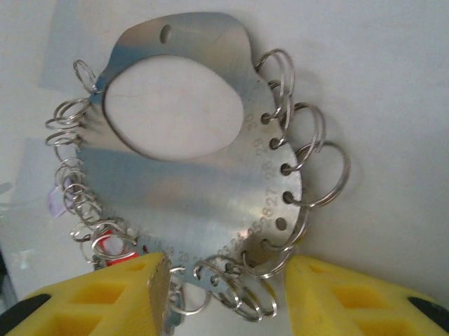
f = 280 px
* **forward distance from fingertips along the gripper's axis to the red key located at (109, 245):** 5.7 centimeters
